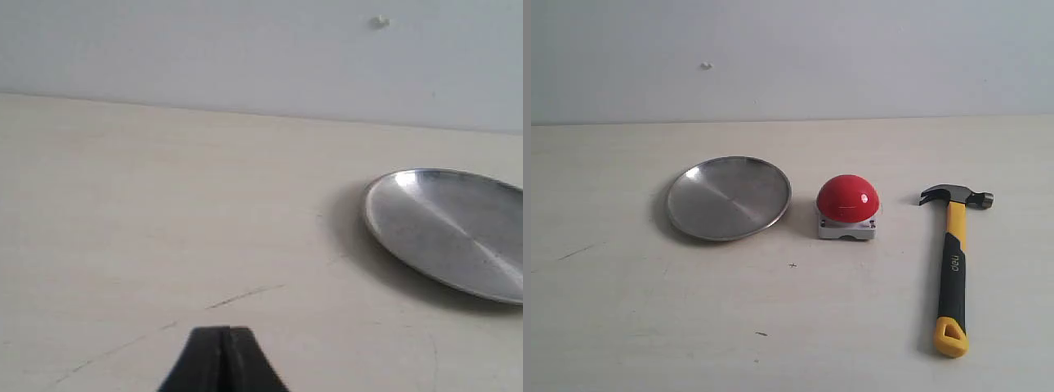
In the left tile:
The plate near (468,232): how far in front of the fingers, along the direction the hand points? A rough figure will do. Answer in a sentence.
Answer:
The forward distance from the fingertips along the tool axis to the plate near (468,232) is 35 cm.
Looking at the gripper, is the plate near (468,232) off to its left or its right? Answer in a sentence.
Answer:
In the photo, the plate near (468,232) is found to the right of the gripper.
